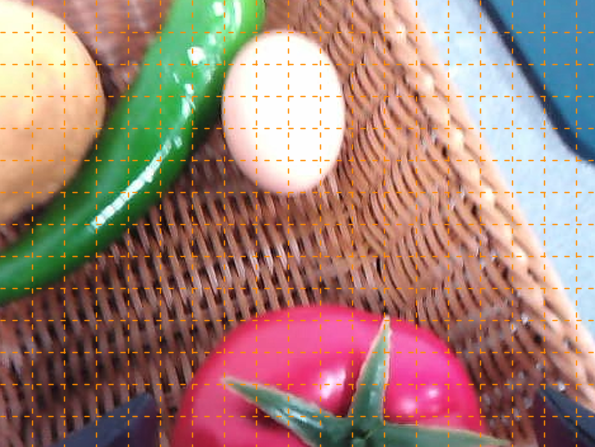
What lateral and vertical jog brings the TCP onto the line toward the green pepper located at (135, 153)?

In the wrist camera view, aligning the jaws with the green pepper located at (135, 153) takes a move of 7.5 cm left and 3.8 cm up.

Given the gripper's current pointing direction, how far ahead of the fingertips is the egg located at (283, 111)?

The approach depth from the fingertips to the egg located at (283, 111) is about 9.7 cm.

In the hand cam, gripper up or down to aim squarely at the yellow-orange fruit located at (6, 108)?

In the wrist camera frame, the gripper points at the yellow-orange fruit located at (6, 108) by going up.

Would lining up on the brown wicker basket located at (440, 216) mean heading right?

yes

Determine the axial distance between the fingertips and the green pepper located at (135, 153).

Only counting the approach direction, the green pepper located at (135, 153) is forward of the fingertip plane by 9.8 cm.

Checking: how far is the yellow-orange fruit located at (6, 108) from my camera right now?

The camera depth at the yellow-orange fruit located at (6, 108) is 16.5 cm.

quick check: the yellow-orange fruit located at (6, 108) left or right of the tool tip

Relative to my fingers, the yellow-orange fruit located at (6, 108) is on my left.

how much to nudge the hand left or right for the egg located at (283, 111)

The left/right displacement of the egg located at (283, 111) relative to the tool tip is 2.3 cm left.

